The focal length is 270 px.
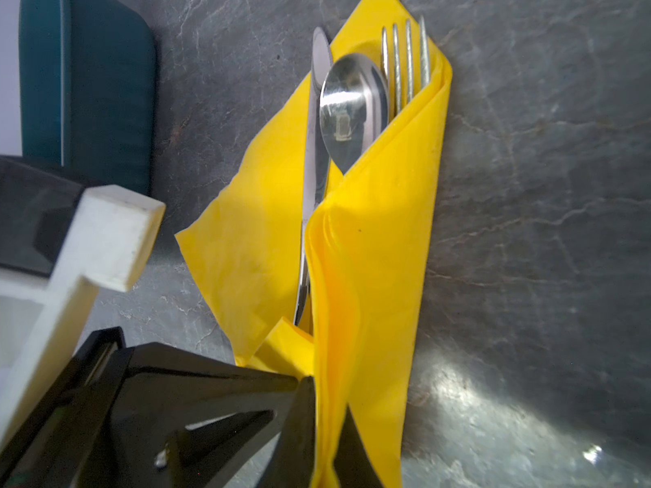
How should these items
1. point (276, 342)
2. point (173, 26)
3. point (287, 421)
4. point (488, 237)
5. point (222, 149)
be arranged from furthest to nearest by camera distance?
point (173, 26) > point (222, 149) > point (276, 342) > point (488, 237) > point (287, 421)

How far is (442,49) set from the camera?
108 millimetres

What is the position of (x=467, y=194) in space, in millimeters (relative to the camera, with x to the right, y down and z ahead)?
(55, -18, 108)

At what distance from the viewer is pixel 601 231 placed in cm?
8.9

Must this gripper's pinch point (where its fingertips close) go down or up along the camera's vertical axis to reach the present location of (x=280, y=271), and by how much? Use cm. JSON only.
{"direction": "up", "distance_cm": 3.2}

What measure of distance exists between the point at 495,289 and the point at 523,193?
0.034m

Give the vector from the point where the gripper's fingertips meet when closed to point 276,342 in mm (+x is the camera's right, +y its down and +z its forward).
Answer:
(-24, 4, 57)

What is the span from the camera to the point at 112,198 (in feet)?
0.292

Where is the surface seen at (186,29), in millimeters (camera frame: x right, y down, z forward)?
(-109, -158, 207)

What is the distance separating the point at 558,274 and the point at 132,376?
6.44 inches

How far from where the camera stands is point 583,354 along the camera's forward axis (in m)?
0.094

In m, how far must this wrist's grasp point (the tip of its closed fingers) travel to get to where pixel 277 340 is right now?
0.061

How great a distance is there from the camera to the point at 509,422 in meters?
0.107

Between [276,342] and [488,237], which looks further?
[276,342]

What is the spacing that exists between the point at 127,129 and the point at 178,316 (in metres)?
0.156

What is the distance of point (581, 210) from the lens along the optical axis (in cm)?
9.1

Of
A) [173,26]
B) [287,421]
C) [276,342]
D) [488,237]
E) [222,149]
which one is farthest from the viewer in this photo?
[173,26]

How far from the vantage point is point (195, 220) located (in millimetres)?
217

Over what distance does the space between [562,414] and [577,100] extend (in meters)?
0.098

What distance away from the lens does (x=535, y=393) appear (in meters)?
0.102

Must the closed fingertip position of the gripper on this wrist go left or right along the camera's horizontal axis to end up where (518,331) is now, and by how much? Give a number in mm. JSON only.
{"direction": "right", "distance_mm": 74}

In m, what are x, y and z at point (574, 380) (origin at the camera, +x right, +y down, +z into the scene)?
(0.083, 0.043, 0.096)

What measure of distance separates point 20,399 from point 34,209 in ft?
0.180

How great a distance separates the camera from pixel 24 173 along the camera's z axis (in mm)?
79

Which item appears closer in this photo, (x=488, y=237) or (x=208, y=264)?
(x=488, y=237)

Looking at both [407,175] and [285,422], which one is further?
[407,175]

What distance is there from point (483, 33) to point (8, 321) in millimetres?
187
